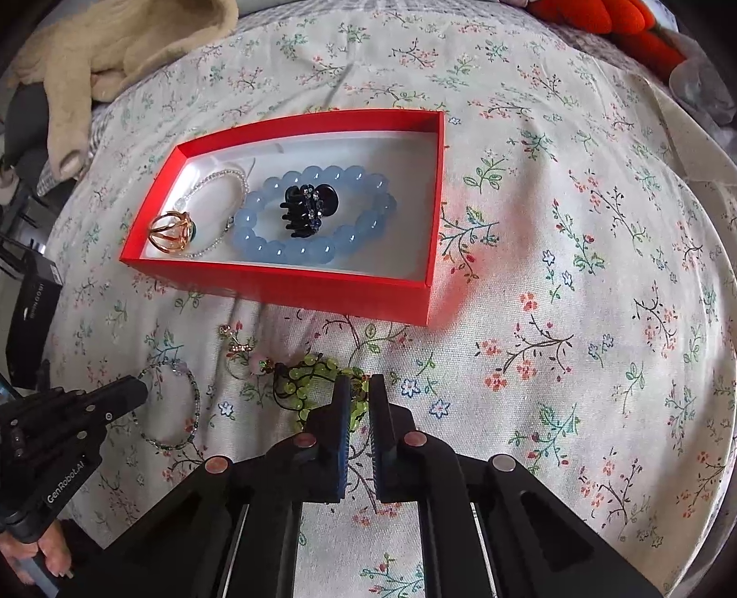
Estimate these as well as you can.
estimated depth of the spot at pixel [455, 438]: 12 cm
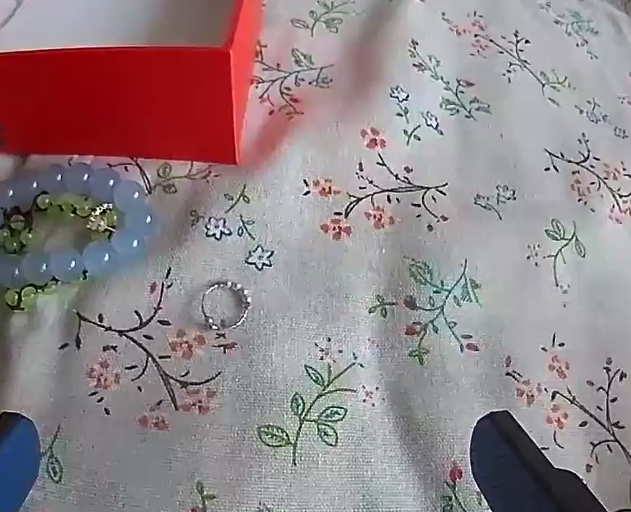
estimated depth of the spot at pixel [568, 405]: 17 cm
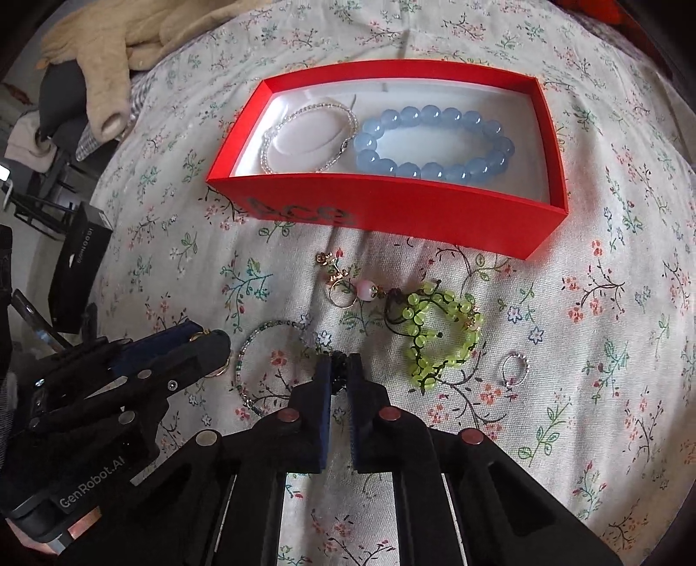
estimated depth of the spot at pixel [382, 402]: 9 cm
